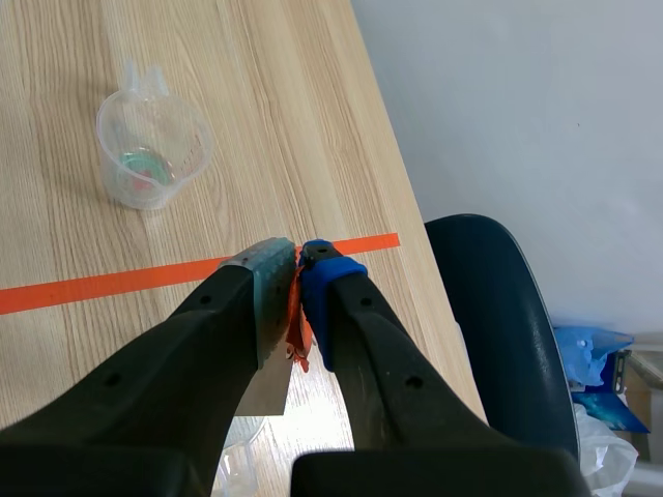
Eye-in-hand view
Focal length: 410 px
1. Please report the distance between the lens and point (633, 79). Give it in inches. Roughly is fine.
Roughly 33 in from the viewpoint.
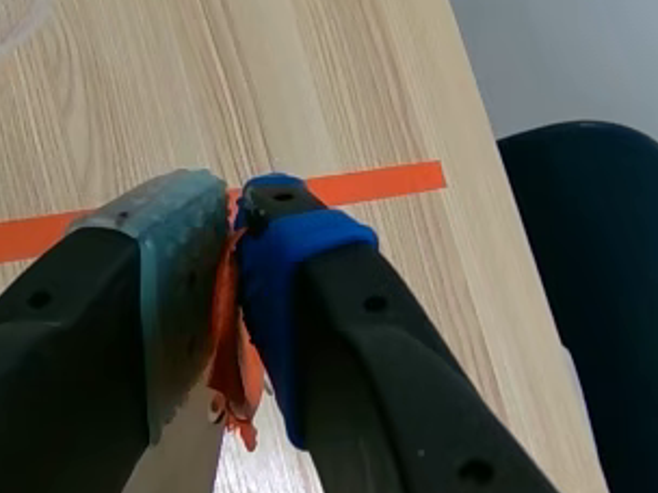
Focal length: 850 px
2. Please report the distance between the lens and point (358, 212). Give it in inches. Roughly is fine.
Roughly 21 in from the viewpoint.
